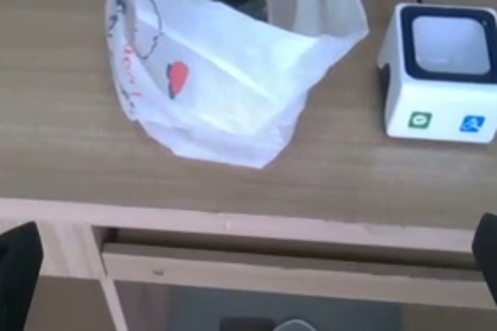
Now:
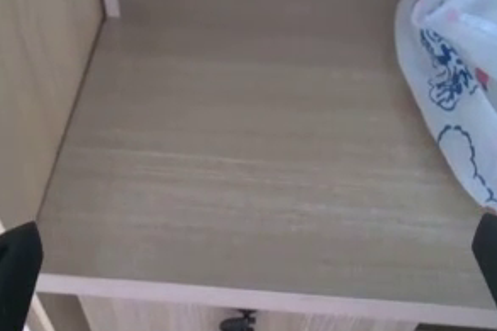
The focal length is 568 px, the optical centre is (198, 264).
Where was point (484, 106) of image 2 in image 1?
[120, 27]
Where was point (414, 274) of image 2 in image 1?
[59, 177]
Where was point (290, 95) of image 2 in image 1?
[14, 35]
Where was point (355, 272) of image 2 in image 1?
[7, 176]
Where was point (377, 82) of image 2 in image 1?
[98, 23]
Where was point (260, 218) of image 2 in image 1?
out of view
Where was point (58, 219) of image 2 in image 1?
out of view
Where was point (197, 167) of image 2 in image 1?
out of view
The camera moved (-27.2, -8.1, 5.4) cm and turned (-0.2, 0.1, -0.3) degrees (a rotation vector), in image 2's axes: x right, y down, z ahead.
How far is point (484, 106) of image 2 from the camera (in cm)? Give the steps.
Same point in image 1: (120, 27)
Lens distortion: small
With the camera's turn undone = (120, 27) rotated by (0.2, -0.1, 0.3) degrees = (120, 24)
Shift in x = 120 − 484 = -364 px
Pixels from centre = 120 − 198 = -78 px
Depth = (focal length × move right − pixels from centre × move ahead) / shift = (568 × (-27.2) − (-78) × 5.4) / (-364) = (-15449.6 − (-421.2)) / (-364) = -15028.4 / (-364) = 41.3 cm
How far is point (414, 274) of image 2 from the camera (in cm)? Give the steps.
Same point in image 1: (59, 177)
Lens distortion: small
With the camera's turn undone = (59, 177) rotated by (0.2, -0.1, 0.3) degrees = (58, 174)
Shift in x = 58 − 414 = -356 px
Pixels from centre = 58 − 198 = -140 px
Depth = (focal length × move right − pixels from centre × move ahead) / shift = (568 × (-27.2) − (-140) × 5.4) / (-356) = (-15449.6 − (-756)) / (-356) = -14693.6 / (-356) = 41.3 cm
